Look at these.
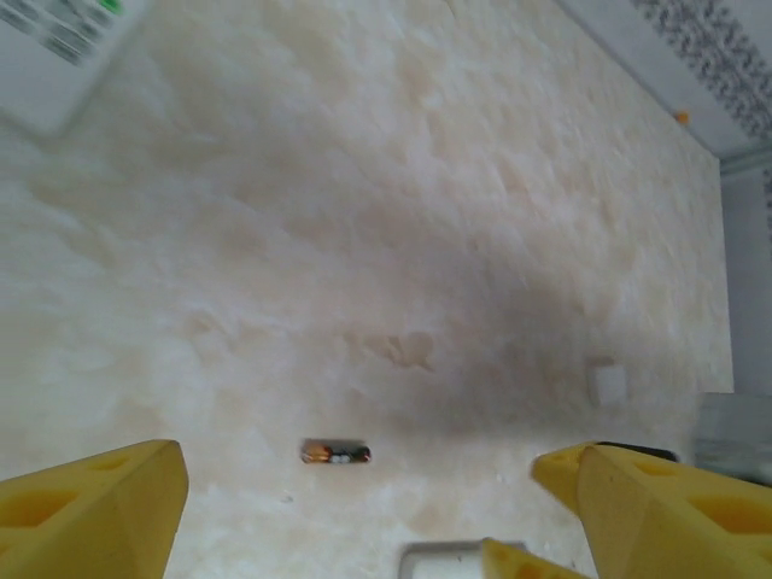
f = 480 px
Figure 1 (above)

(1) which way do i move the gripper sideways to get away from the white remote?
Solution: right
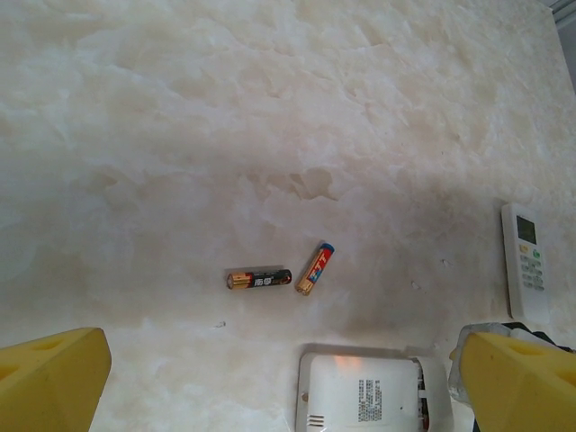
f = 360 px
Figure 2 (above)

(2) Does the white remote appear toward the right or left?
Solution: right
